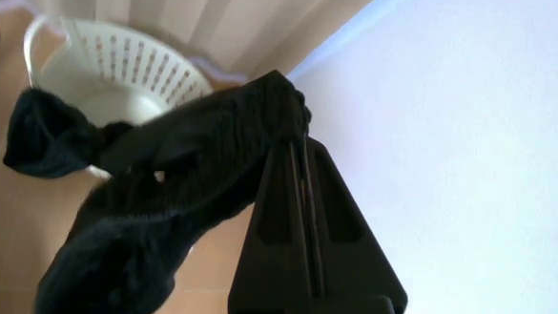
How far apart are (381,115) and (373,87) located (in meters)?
0.087

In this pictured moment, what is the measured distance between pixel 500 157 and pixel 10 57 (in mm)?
1254

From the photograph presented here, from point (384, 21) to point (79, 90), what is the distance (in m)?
0.869

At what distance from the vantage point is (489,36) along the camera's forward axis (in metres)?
0.568

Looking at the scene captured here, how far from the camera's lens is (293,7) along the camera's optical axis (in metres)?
0.879

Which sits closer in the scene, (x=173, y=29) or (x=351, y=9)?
(x=351, y=9)

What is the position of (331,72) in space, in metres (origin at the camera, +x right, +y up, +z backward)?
(0.161, 0.260, -0.954)

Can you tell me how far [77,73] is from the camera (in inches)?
32.50

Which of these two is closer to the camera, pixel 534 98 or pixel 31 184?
pixel 534 98

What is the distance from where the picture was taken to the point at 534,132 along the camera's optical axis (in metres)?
0.506

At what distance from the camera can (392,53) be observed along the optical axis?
759 mm

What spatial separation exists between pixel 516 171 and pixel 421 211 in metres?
0.184

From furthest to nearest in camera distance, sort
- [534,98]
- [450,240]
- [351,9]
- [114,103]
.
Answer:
[114,103], [351,9], [450,240], [534,98]

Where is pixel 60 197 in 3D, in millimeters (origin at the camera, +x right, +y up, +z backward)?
(-634, -116, -882)

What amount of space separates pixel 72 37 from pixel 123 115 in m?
0.319

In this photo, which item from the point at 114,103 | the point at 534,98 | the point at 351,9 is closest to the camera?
the point at 534,98

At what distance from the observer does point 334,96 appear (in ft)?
3.041

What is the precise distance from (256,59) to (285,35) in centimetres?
19.0

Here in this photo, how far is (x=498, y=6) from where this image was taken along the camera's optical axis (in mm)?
565

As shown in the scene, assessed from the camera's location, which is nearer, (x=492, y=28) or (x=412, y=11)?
(x=492, y=28)

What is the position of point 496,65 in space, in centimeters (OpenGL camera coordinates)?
(38.5, 16.2, -55.1)

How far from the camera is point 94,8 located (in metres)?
0.958

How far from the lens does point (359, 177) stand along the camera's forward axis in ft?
2.589
